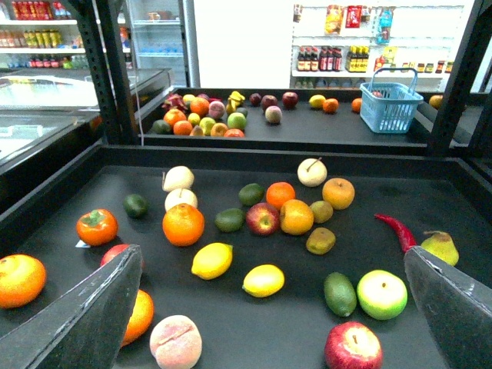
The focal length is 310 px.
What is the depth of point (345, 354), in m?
0.431
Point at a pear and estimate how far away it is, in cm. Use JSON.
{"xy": [440, 244], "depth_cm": 62.1}
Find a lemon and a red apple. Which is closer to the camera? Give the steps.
Lemon: at (212, 260), depth ≈ 61.2 cm
Red apple: at (352, 347), depth ≈ 43.6 cm
Compare the depths: 43.6 < 61.2
Closer to the camera: red apple
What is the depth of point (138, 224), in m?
0.788
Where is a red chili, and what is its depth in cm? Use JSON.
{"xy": [405, 234], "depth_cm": 71.7}
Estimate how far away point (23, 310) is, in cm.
56.9
